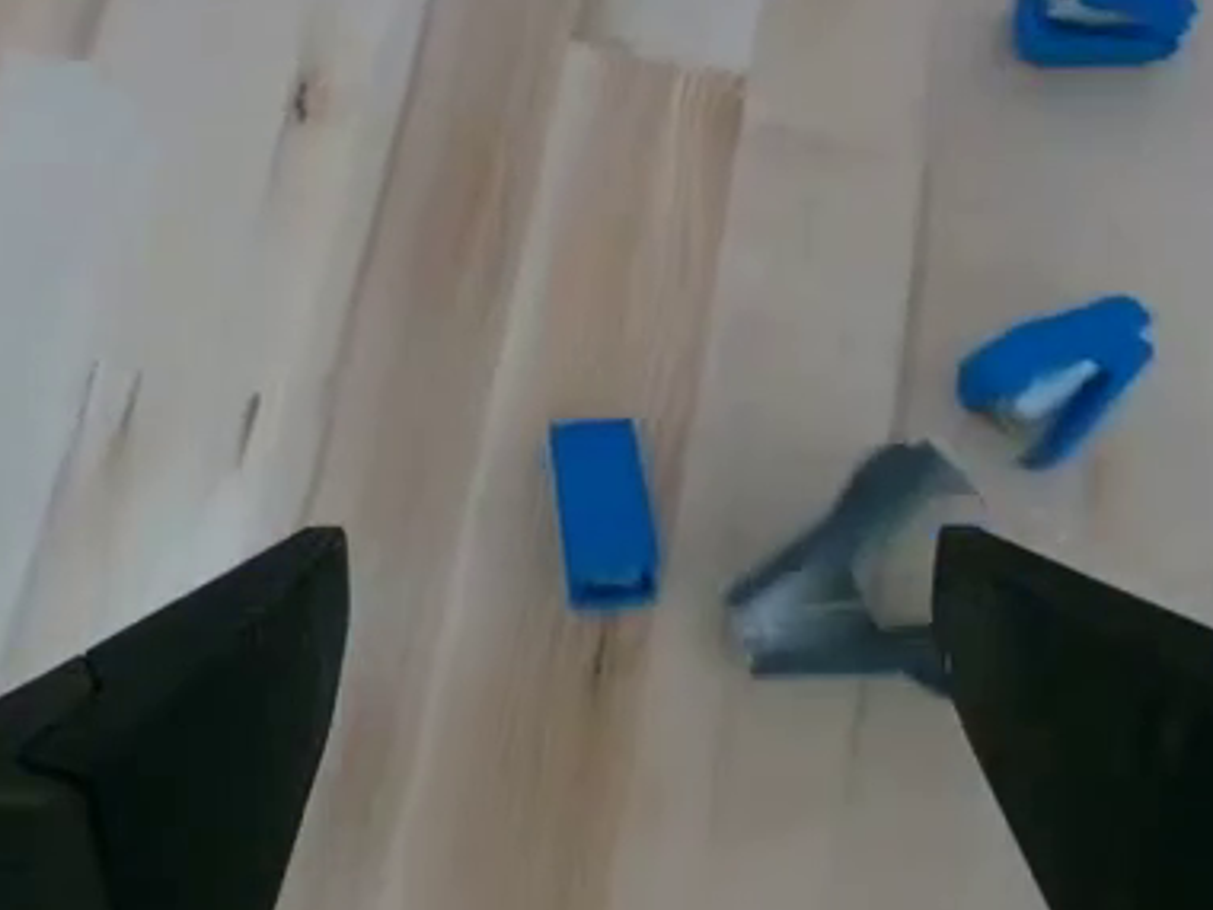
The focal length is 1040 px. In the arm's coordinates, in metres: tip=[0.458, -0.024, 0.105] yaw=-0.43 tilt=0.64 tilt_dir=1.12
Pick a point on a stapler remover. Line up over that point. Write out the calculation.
Stapler remover: pixel (837, 569)
Going straight down, the gripper lands at: (597, 635)
Gap right in the picture ≈ 0.046 m
Gap up in the picture ≈ 0.011 m
Picture right, in the arm's axes = (cos(yaw), sin(yaw)) = (cos(-0.43), sin(-0.43)) = (0.909, -0.417)
Picture up, in the arm's axes = (-sin(yaw), cos(yaw)) = (0.417, 0.909)
Move = gap right × picture right + gap up × picture up = 0.046 × (0.909, -0.417) + 0.011 × (0.417, 0.909) = (0.046, -0.009) m
New position = tip + move = (0.458, -0.024) + (0.046, -0.009) = (0.504, -0.033) m
Distance to move = √(0.046² + (-0.009)²) = 0.047 m
Lined up to begin with (within 0.02 m)? 0.047 ≥ 0.02, so no
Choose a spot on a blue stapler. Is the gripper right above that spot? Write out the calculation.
Blue stapler: pixel (601, 509)
Going straight down, the gripper lands at: (597, 635)
Gap right in the picture ≈ 0.000 m
Gap up in the picture ≈ 0.022 m
Picture right, in the arm's axes = (cos(yaw), sin(yaw)) = (cos(-0.43), sin(-0.43)) = (0.909, -0.417)
Picture up, in the arm's axes = (-sin(yaw), cos(yaw)) = (0.417, 0.909)
Move = gap right × picture right + gap up × picture up = 0.000 × (0.909, -0.417) + 0.022 × (0.417, 0.909) = (0.009, 0.020) m
New position = tip + move = (0.458, -0.024) + (0.009, 0.020) = (0.467, -0.004) m
Distance to move = √(0.009² + 0.020²) = 0.022 m
Lined up (within 0.02 m)? 0.022 ≥ 0.02, so no
